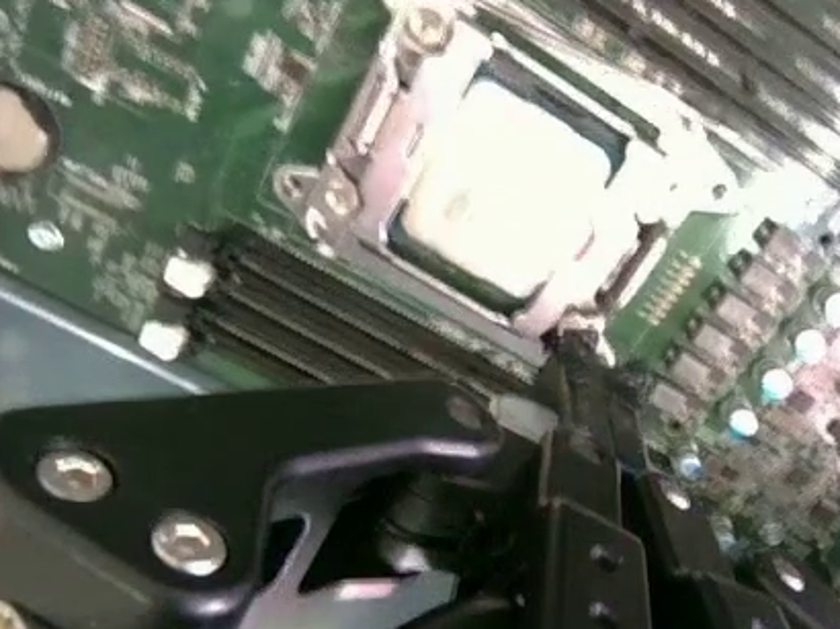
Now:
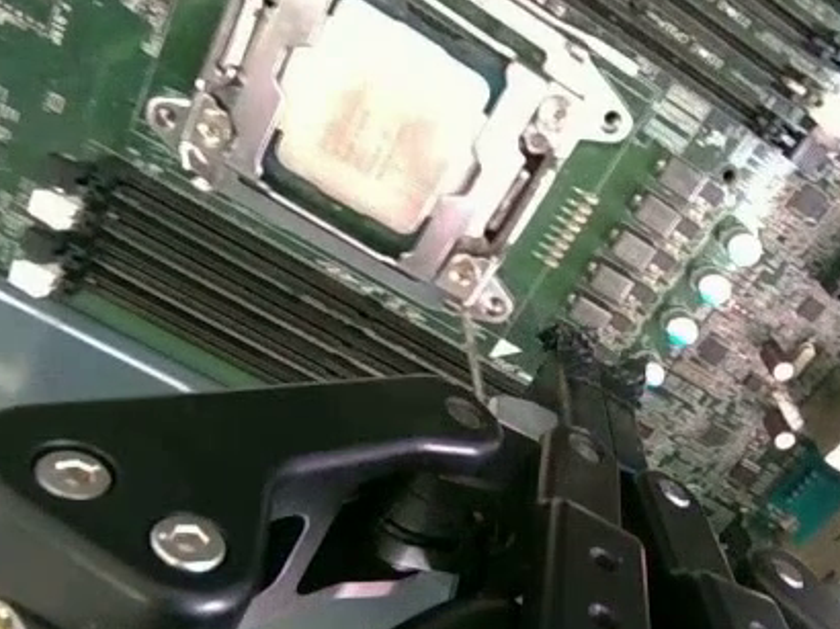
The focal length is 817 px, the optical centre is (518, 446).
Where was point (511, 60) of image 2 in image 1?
[629, 137]
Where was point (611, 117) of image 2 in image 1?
[719, 189]
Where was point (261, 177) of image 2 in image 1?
[385, 243]
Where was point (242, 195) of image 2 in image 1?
[362, 259]
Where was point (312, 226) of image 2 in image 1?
[429, 289]
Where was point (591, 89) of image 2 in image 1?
[702, 163]
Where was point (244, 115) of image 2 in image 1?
[372, 187]
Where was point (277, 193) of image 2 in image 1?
[398, 259]
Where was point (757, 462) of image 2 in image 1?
[836, 502]
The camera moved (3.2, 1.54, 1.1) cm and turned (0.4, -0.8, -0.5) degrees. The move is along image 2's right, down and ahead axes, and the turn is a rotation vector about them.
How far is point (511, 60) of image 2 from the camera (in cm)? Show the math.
Same point in image 1: (629, 137)
Lens distortion: small
With the camera's turn undone = (629, 137) rotated by (-0.4, 0.8, 0.5) degrees = (643, 144)
Shift in x = 643 - 511 = 132 px
Pixels from centre = 643 - 518 = 125 px
Depth = (focal length × move right - pixels from centre × move ahead) / shift = (817 × 3.2 - 125 × 1.1) / 132 = (2614.4 - 137.5) / 132 = 2476.9 / 132 = 18.8 cm
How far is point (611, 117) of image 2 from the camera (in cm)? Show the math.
Same point in image 1: (719, 189)
Lens distortion: small
With the camera's turn undone = (719, 189) rotated by (-0.4, 0.8, 0.5) degrees = (733, 196)
Shift in x = 733 - 611 = 122 px
Pixels from centre = 733 - 518 = 215 px
Depth = (focal length × move right - pixels from centre × move ahead) / shift = (817 × 3.2 - 215 × 1.1) / 122 = (2614.4 - 236.5) / 122 = 2377.9 / 122 = 19.5 cm
